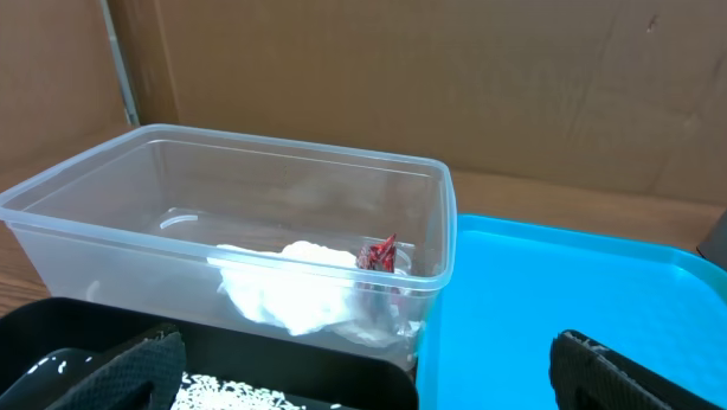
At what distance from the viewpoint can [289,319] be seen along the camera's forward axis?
25.4 cm

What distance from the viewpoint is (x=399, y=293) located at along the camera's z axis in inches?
8.65

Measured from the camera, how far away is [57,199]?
0.31m

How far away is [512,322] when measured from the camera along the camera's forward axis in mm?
326

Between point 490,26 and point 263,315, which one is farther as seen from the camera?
point 490,26

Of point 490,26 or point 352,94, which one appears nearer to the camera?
point 490,26

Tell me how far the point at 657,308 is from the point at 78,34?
2.726 feet

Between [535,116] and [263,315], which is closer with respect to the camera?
[263,315]

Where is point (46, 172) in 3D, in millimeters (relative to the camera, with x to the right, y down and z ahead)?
(-248, -25, 302)

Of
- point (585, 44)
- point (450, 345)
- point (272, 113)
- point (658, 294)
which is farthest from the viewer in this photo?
point (272, 113)

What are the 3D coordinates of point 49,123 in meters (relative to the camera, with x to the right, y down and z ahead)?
(-0.461, -0.119, 0.567)

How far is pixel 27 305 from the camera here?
0.25 meters

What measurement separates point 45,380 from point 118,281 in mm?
77

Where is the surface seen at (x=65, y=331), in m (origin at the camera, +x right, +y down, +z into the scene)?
(-0.207, 0.087, 0.267)

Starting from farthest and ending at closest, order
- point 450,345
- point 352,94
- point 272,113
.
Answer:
point 272,113 → point 352,94 → point 450,345

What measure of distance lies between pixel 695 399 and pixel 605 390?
1.5 cm

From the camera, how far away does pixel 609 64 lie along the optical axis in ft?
1.64

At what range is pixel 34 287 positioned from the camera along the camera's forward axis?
1.079 feet

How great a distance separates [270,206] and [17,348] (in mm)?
231

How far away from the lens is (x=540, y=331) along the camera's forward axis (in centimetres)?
31.8

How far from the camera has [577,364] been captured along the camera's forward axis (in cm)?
8.3

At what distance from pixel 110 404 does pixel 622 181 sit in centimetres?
67.5

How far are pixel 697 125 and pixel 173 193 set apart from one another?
68.2 cm
